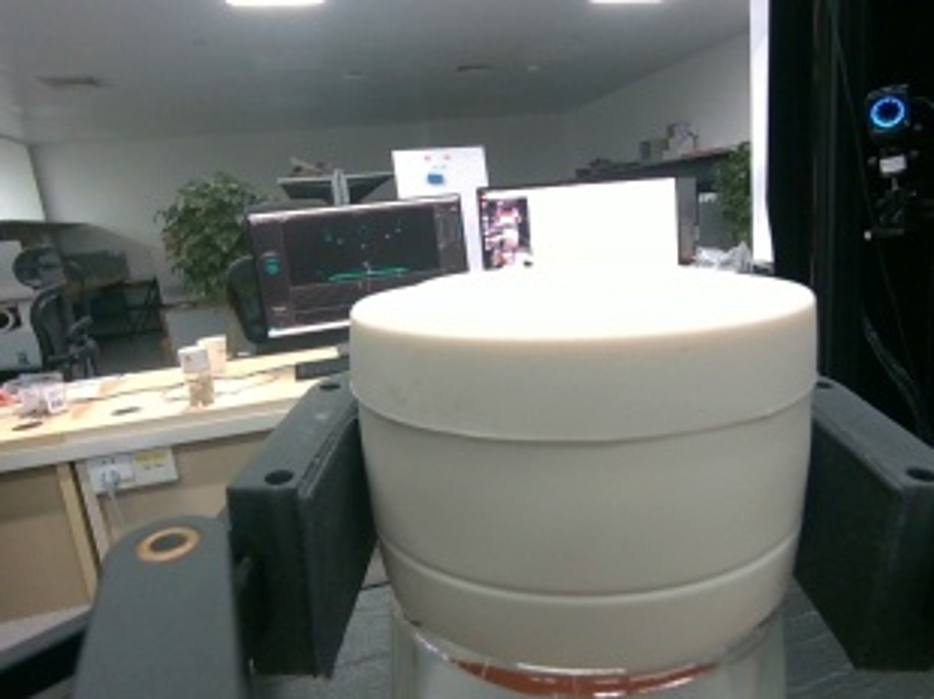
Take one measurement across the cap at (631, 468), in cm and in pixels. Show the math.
Physical size ≈ 5.0 cm
Edges: (366, 468), (805, 468)
Apparent size = 805 - 366 = 439 px
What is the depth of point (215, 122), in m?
4.18
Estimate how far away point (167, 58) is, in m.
3.42
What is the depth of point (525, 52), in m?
4.10
